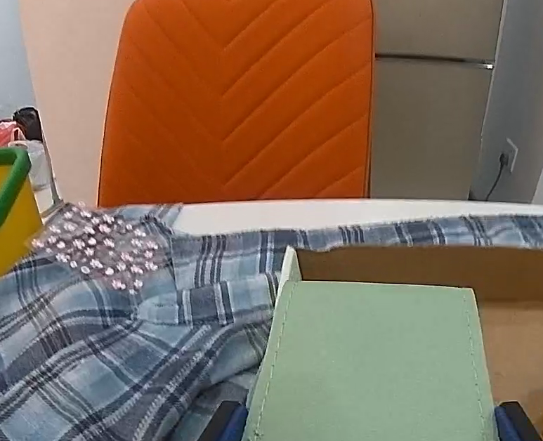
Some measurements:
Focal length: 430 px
Please compute the straight-line distance between the green pouch @ (371,412) and the surface at (220,345). It comes to 12.8 centimetres.
Does the green pouch @ (371,412) or the plaid cloth @ (41,370) sit farther from the camera? The plaid cloth lies farther out.
What depth would a depth sensor at the camera report for the surface at (226,170)? It's 54.9 centimetres away.
how far away is the surface at (113,370) from the camera in this shot 20.1 centimetres, roughly.
How far is the surface at (284,345) from me, looking through this camera? The surface at (284,345) sits about 12.9 centimetres away.
Guess how far the surface at (225,310) is from the lens. Its depth is about 25.0 centimetres.
